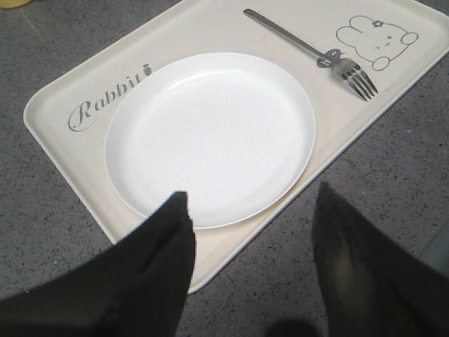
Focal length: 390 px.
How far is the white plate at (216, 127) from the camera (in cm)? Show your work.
Actual span ≈ 18.1 cm
Edge pixels: (114, 115), (306, 162)
Apparent span = √((306 - 114)² + (162 - 115)²) = 198 px
Depth = focal length · actual span / apparent span = 390 · 18.1 / 198 = 35.7 cm
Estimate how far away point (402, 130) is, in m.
0.345
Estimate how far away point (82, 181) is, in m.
0.346
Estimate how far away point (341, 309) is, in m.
0.096
